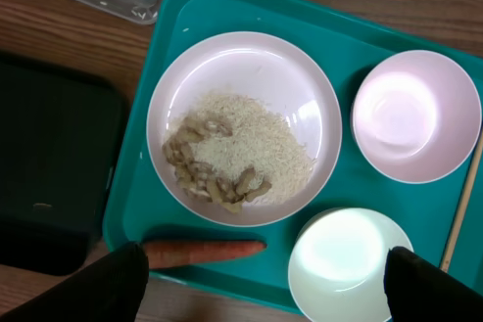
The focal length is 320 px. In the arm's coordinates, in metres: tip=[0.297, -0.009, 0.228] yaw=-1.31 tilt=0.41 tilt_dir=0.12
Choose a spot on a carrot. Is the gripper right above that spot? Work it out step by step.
Carrot: pixel (169, 253)
Spot straight below the gripper: (252, 171)
Error right in the image ≈ -0.079 m
Error up in the image ≈ -0.077 m
Image right, in the arm's axes = (cos(yaw), sin(yaw)) = (cos(-1.31), sin(-1.31)) = (0.258, -0.966)
Image up, in the arm's axes = (-sin(yaw), cos(yaw)) = (0.966, 0.258)
Move = error right × image right + error up × image up = -0.079 × (0.258, -0.966) + (-0.077) × (0.966, 0.258) = (-0.095, 0.056) m
New position = tip + move = (0.297, -0.009) + (-0.095, 0.056) = (0.202, 0.047) m
Length of the move = √((-0.095)² + 0.056²) = 0.110 m
Lined up (within 0.02 m)? 0.110 ≥ 0.02, so no
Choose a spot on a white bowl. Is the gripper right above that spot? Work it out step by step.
White bowl: pixel (417, 108)
Spot straight below the gripper: (252, 171)
Error right in the image ≈ 0.168 m
Error up in the image ≈ 0.064 m
Image right, in the arm's axes = (cos(yaw), sin(yaw)) = (cos(-1.31), sin(-1.31)) = (0.258, -0.966)
Image up, in the arm's axes = (-sin(yaw), cos(yaw)) = (0.966, 0.258)
Move = error right × image right + error up × image up = 0.168 × (0.258, -0.966) + 0.064 × (0.966, 0.258) = (0.105, -0.146) m
New position = tip + move = (0.297, -0.009) + (0.105, -0.146) = (0.402, -0.155) m
Length of the move = √(0.105² + (-0.146)²) = 0.180 m
Lined up (within 0.02 m)? 0.180 ≥ 0.02, so no
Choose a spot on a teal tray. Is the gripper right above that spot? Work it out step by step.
Teal tray: pixel (215, 4)
Spot straight below the gripper: (252, 171)
Error right in the image ≈ -0.038 m
Error up in the image ≈ 0.162 m
Image right, in the arm's axes = (cos(yaw), sin(yaw)) = (cos(-1.31), sin(-1.31)) = (0.258, -0.966)
Image up, in the arm's axes = (-sin(yaw), cos(yaw)) = (0.966, 0.258)
Move = error right × image right + error up × image up = -0.038 × (0.258, -0.966) + 0.162 × (0.966, 0.258) = (0.147, 0.079) m
New position = tip + move = (0.297, -0.009) + (0.147, 0.079) = (0.444, 0.070) m
Length of the move = √(0.147² + 0.079²) = 0.167 m
Lined up (within 0.02 m)? 0.167 ≥ 0.02, so no
